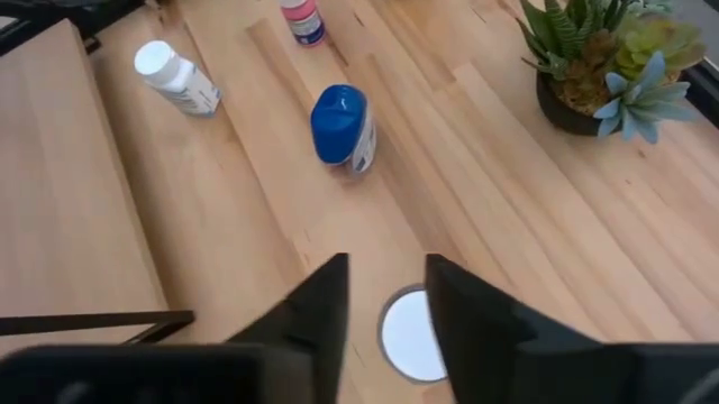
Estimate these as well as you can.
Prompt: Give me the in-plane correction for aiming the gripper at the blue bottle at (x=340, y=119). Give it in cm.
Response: Move 2.3 cm left and 1.9 cm up.

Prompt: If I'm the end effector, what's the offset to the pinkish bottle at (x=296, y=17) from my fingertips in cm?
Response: Move the gripper 7.4 cm left, 10.7 cm up and 32.9 cm forward.

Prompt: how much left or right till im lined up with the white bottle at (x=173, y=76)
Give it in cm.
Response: Maybe 19.3 cm left.

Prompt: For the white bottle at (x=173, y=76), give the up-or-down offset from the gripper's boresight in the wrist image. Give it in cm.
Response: Moving 4.9 cm up aligns it.

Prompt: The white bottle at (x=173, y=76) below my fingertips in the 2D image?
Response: No.

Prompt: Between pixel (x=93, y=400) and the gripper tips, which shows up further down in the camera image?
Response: In the camera image, pixel (x=93, y=400) appears further down.

